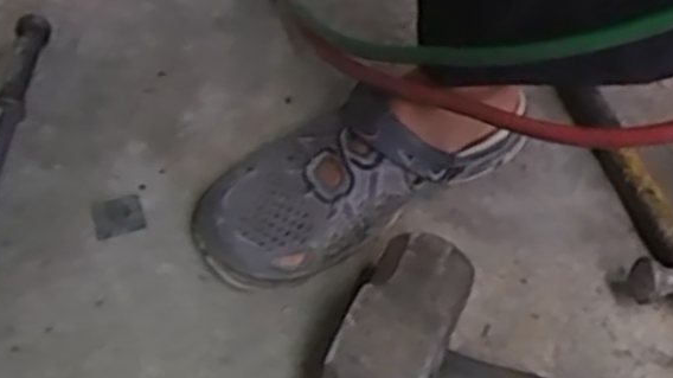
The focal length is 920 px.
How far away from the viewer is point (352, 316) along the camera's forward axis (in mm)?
543

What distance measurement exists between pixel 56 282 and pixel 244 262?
13.6 cm

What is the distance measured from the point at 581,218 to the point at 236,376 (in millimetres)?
268

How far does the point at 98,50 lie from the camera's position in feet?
2.543

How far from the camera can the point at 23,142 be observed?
711mm

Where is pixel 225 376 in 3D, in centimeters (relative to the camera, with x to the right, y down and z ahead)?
(-7.1, 12.0, 58.5)

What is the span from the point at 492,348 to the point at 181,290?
0.691 ft

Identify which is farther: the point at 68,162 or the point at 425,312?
the point at 68,162

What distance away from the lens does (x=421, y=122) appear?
1.994ft

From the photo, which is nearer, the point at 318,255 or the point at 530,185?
the point at 318,255

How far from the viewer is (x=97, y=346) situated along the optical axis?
590mm

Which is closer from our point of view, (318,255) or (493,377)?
(493,377)

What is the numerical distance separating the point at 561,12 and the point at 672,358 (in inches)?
9.11

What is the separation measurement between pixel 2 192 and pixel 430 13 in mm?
335

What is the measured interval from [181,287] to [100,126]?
174 mm

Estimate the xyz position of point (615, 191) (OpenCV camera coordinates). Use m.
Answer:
(0.202, 0.002, 0.668)

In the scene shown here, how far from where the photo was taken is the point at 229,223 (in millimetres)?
604

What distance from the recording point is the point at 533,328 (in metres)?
0.601

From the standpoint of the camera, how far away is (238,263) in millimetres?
604

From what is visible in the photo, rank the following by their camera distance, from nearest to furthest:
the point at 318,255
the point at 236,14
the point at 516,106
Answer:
the point at 318,255
the point at 516,106
the point at 236,14

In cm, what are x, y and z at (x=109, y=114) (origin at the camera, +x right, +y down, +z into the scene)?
(-18.2, -6.0, 73.1)

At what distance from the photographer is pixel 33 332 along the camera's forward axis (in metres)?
0.600

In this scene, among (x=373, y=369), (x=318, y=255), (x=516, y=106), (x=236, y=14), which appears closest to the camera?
(x=373, y=369)
